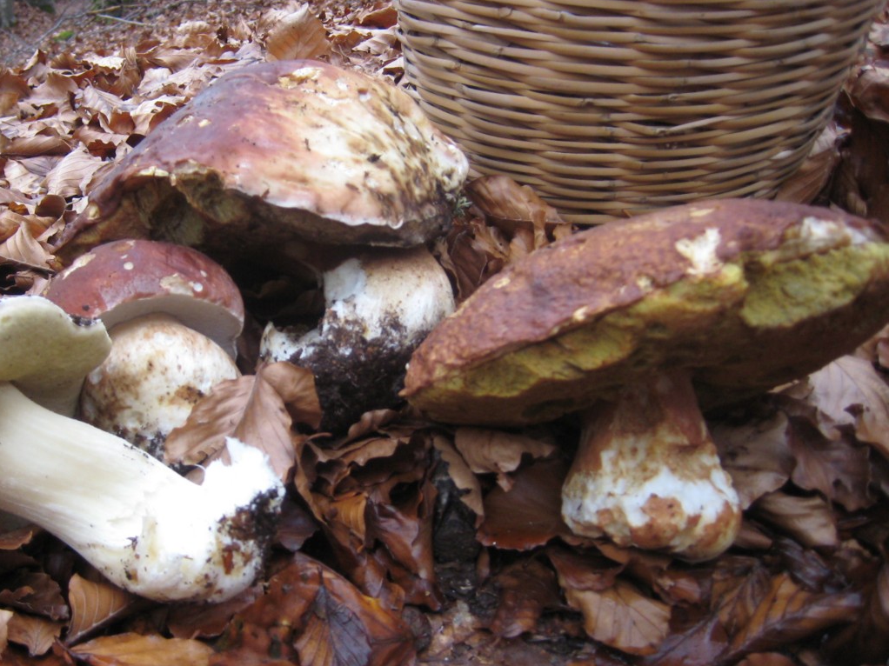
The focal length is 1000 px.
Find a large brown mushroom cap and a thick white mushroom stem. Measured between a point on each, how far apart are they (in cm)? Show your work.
Large brown mushroom cap: at (282, 167), depth ≈ 39.0 cm
Thick white mushroom stem: at (119, 499), depth ≈ 36.8 cm
Gap in the image plane ≈ 13.9 cm
Depth gap = 39.0 − 36.8 = 2.2 cm
Distance = √(gap in the image plane² + depth gap²) = √(13.9² + 2.2²) = 14.1 cm
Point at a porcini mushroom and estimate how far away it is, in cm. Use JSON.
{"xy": [34, 468], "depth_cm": 36.3}
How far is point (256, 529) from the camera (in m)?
0.375
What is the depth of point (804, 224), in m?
0.286
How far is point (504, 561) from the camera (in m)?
0.395
